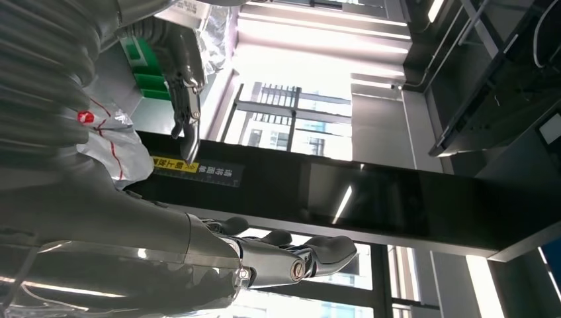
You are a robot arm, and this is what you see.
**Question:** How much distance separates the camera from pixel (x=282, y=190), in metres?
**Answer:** 0.547 metres.

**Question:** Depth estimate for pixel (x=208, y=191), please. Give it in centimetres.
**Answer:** 54.1 centimetres.

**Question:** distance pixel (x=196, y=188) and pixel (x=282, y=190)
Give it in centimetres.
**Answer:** 16.4 centimetres.

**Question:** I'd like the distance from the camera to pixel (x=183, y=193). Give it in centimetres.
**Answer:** 53.7 centimetres.

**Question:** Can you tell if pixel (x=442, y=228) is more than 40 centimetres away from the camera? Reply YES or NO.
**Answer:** YES.

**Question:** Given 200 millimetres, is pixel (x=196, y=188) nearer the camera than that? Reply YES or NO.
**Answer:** NO.

